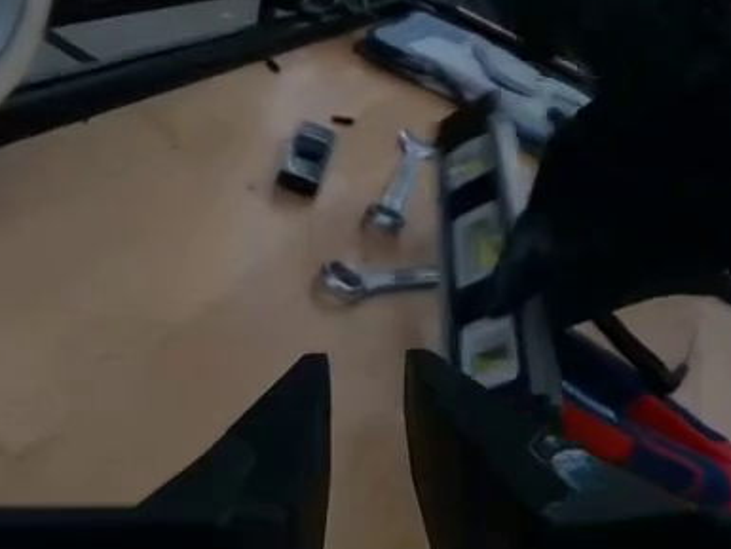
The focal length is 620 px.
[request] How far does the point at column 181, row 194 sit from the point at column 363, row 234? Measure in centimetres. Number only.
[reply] 9.7
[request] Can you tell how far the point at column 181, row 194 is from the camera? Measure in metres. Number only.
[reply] 0.293
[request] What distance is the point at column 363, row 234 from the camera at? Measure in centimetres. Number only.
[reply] 32.8
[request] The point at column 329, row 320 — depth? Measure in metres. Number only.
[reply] 0.269
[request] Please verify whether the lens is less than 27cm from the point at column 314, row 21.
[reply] no
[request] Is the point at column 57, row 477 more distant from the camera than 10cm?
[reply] yes
